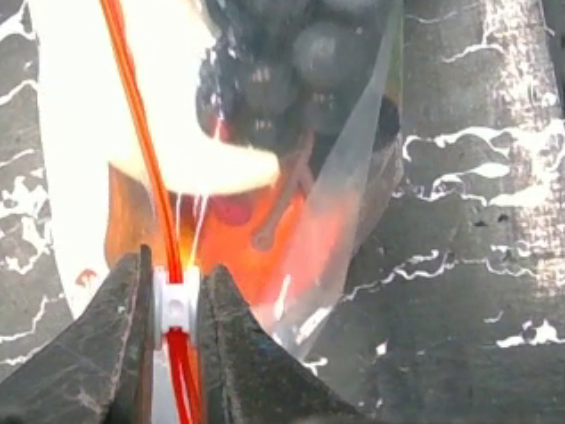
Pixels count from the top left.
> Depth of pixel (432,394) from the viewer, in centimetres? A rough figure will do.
Looks like 37 centimetres.
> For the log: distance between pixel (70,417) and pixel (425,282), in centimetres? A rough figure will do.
I'd say 32 centimetres.
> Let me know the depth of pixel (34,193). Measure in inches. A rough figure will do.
I'd say 16 inches.
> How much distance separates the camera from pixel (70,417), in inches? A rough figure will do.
Its depth is about 3 inches.
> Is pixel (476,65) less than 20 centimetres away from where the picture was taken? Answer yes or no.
No.
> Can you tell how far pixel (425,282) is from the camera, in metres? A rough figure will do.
Approximately 0.38 metres.
